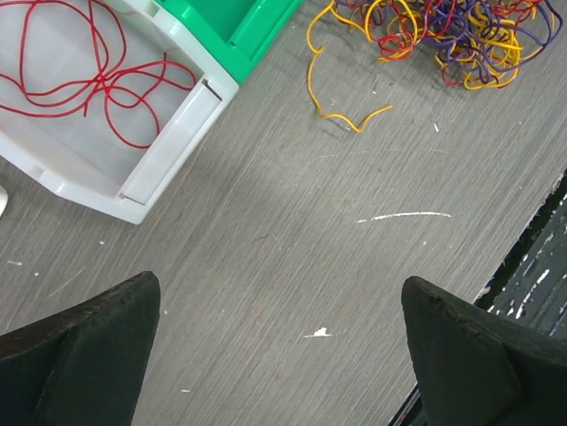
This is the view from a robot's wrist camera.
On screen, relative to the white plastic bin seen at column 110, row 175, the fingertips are lower.
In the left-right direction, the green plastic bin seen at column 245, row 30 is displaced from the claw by 2 cm left.
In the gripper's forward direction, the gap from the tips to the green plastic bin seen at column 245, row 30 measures 18 cm.
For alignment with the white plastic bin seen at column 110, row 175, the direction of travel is left.
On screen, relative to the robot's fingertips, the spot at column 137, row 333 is lower.
